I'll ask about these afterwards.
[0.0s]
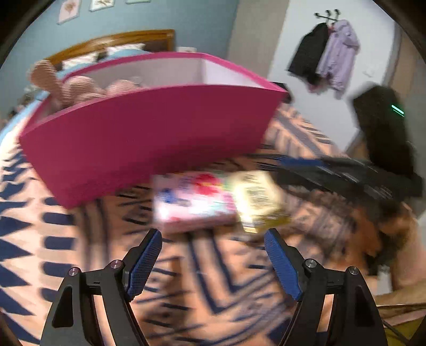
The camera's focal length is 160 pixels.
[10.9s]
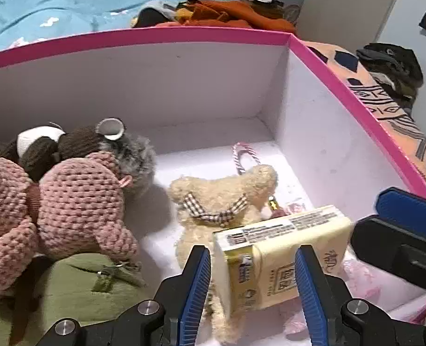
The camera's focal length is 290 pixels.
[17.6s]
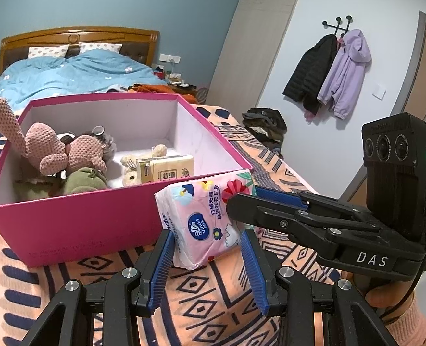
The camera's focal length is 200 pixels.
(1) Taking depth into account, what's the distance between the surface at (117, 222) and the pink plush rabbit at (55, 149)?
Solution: 12.4 cm
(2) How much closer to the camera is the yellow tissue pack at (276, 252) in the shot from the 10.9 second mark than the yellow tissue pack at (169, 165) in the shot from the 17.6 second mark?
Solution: 11.3 cm
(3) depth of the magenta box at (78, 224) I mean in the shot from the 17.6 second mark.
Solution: 14.5 cm
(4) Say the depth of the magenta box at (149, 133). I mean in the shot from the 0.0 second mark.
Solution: 13.0 cm
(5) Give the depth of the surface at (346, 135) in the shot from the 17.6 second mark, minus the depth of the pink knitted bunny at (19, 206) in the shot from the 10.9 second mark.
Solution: 106.2 cm
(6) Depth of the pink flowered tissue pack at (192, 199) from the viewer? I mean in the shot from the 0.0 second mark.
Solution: 14.2 cm
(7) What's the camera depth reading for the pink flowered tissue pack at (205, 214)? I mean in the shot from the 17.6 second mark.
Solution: 11.7 cm
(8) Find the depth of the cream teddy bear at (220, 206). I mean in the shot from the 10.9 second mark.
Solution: 18.9 cm
